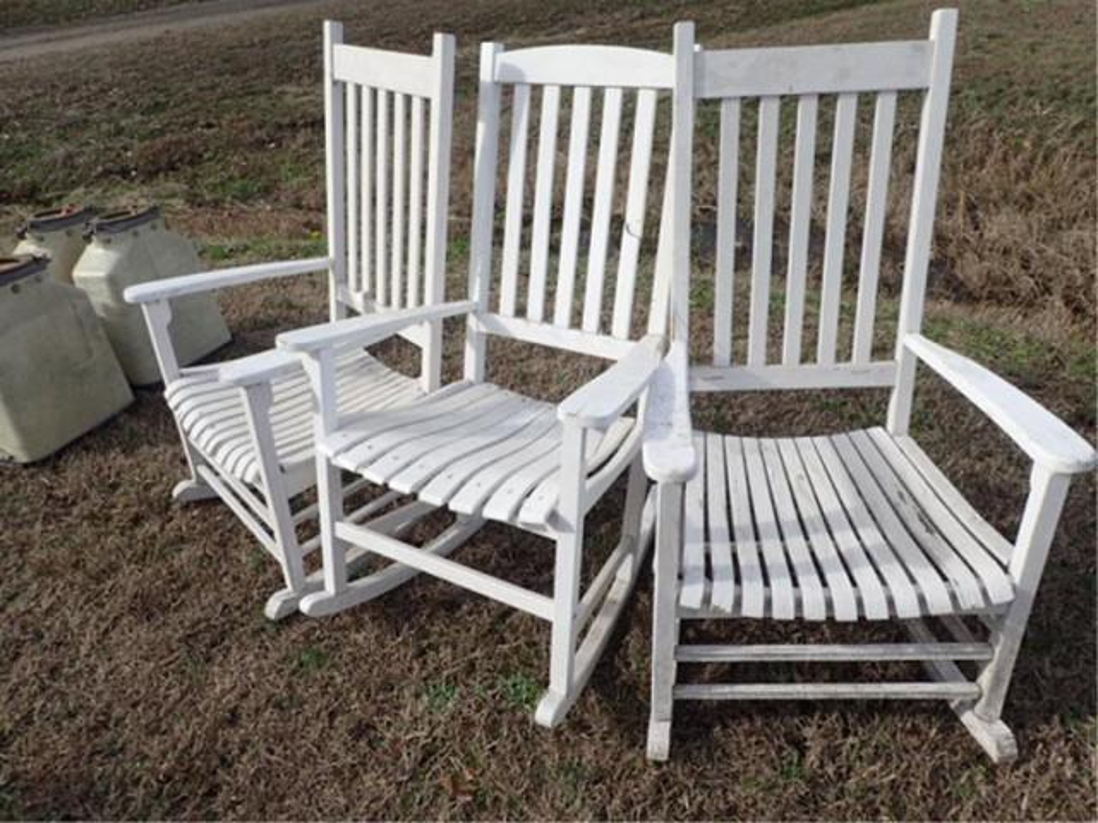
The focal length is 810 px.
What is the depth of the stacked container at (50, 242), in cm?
298.6
